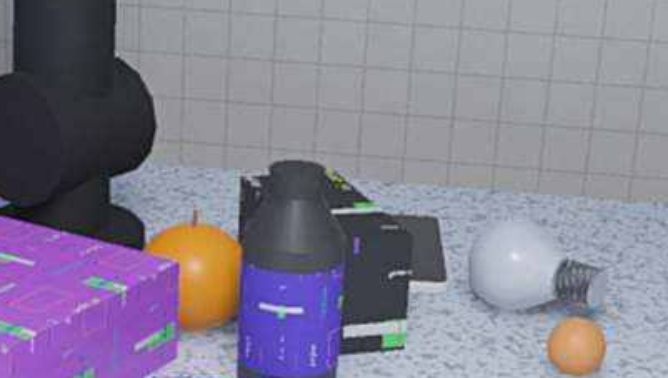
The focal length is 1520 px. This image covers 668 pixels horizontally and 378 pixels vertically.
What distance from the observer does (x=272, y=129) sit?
1.408 m

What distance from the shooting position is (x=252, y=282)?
0.800 m

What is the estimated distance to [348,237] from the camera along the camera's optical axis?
0.857 m

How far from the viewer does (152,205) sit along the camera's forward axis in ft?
3.674

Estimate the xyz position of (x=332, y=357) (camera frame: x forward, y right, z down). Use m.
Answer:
(0.818, -0.001, 0.091)

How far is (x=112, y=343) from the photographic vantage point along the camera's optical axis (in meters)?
0.793

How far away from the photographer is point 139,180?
117.7 cm

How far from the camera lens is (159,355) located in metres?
0.838

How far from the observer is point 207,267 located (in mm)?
867

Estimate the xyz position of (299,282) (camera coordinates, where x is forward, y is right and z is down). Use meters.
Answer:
(0.791, -0.018, 0.049)

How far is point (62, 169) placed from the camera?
89.8cm
